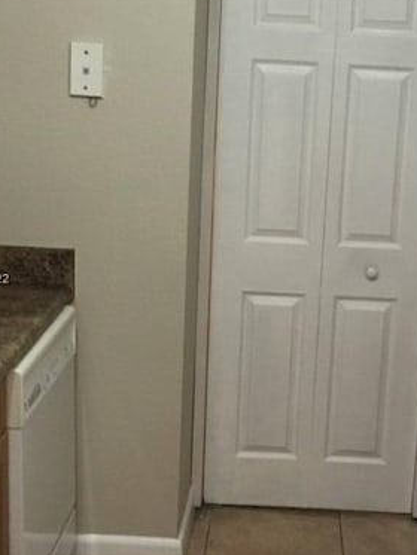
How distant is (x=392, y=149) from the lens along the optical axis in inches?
130

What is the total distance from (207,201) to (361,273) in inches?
22.5

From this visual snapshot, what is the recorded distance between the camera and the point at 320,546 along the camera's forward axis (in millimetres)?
3365

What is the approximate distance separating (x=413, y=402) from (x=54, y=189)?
1.44 metres

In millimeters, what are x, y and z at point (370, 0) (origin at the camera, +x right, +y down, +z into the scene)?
(516, -884, 3199)

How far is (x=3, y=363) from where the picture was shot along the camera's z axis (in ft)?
7.66

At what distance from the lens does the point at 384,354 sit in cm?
347

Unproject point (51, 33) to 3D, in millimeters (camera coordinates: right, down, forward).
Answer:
(-433, -678, 2859)

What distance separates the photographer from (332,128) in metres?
3.30

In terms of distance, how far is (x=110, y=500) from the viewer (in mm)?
3179

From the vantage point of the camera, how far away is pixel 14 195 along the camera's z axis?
9.76ft

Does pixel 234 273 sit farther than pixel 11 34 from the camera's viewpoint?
Yes

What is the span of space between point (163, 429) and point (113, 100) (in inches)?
39.4

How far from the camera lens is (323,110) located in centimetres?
329

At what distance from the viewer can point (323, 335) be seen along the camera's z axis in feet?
11.4

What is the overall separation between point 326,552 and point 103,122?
157cm

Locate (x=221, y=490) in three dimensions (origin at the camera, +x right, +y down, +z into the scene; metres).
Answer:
(0.05, 0.76, 3.61)

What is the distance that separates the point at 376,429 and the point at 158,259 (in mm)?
1077

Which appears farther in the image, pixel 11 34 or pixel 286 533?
pixel 286 533

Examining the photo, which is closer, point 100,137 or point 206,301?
point 100,137

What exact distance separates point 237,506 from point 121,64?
1.65 metres
